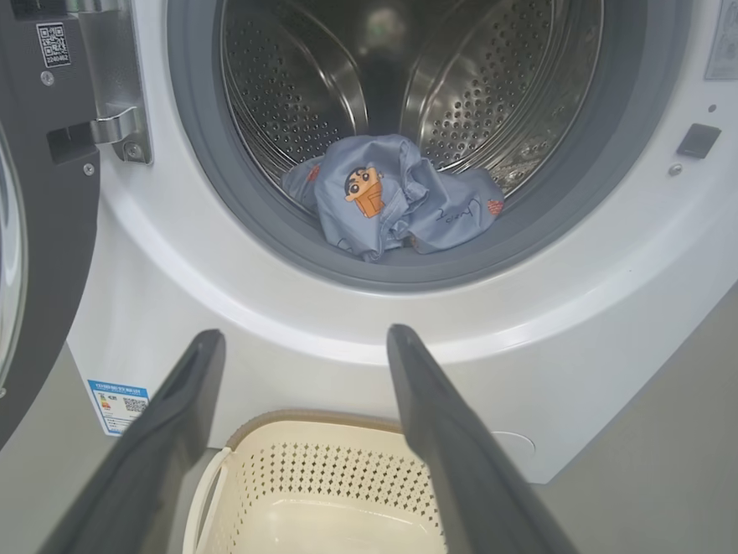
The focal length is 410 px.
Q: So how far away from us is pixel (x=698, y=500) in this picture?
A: 55.8 centimetres
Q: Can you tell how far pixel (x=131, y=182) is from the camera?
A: 27.2 centimetres
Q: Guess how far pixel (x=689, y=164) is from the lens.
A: 29.3 centimetres
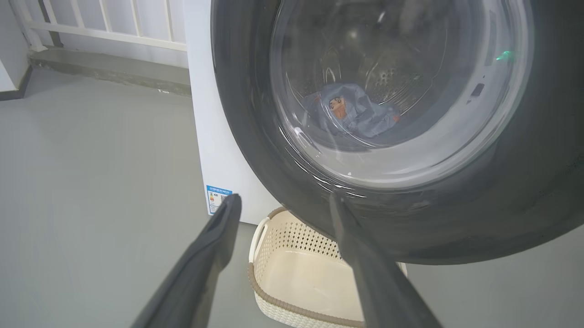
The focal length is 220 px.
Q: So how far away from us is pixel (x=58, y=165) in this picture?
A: 63.6 centimetres
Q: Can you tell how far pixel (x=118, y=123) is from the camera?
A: 81.9 centimetres
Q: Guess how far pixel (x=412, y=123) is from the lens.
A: 39.2 centimetres
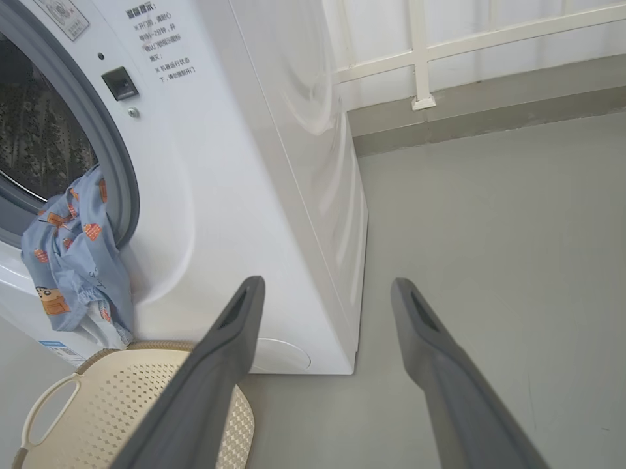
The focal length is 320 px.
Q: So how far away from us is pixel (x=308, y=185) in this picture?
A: 33.1 centimetres
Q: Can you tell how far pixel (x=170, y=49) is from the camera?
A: 19.8 centimetres
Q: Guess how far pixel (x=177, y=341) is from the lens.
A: 44.3 centimetres
